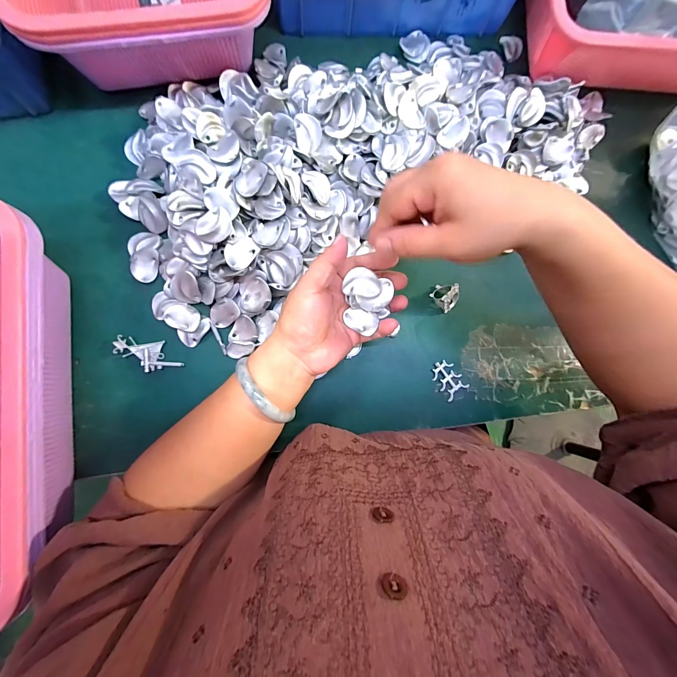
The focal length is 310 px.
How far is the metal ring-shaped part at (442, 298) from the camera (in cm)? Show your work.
Opposite edges: (428, 295), (459, 295)
Real span ≈ 3.3 cm
Span in the image = 459 − 428 = 31 px
Distance = focal length × real span / span in the image = 310 × 3.3 / 31 = 33.0 cm
